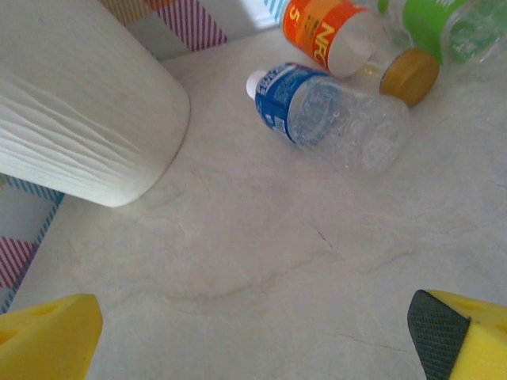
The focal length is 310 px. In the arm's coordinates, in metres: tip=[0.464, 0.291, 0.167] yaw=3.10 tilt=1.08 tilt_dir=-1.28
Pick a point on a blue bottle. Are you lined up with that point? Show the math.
Blue bottle: pixel (317, 111)
Going straight down, the gripper lands at: (377, 341)
Gap right in the image ≈ 0.000 m
Gap up in the image ≈ 0.157 m
Image right, in the arm's axes = (cos(yaw), sin(yaw)) = (cos(3.10), sin(3.10)) = (-0.999, 0.042)
Image up, in the arm's axes = (-sin(yaw), cos(yaw)) = (-0.042, -0.999)
Move = gap right × image right + gap up × image up = 0.000 × (-0.999, 0.042) + 0.157 × (-0.042, -0.999) = (-0.007, -0.157) m
Target = tip + move = (0.464, 0.291) + (-0.007, -0.157) = (0.457, 0.134) m
Distance to move = √((-0.007)² + (-0.157)²) = 0.157 m
Lined up (within 0.02 m)? 0.157 ≥ 0.02, so no
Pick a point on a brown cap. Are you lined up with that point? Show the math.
Brown cap: pixel (410, 75)
Going straight down, the gripper lands at: (377, 341)
Gap right in the image ≈ 0.068 m
Gap up in the image ≈ 0.166 m
Image right, in the arm's axes = (cos(yaw), sin(yaw)) = (cos(3.10), sin(3.10)) = (-0.999, 0.042)
Image up, in the arm's axes = (-sin(yaw), cos(yaw)) = (-0.042, -0.999)
Move = gap right × image right + gap up × image up = 0.068 × (-0.999, 0.042) + 0.166 × (-0.042, -0.999) = (-0.075, -0.163) m
Target = tip + move = (0.464, 0.291) + (-0.075, -0.163) = (0.389, 0.128) m
Distance to move = √((-0.075)² + (-0.163)²) = 0.179 m
Lined up (within 0.02 m)? 0.179 ≥ 0.02, so no
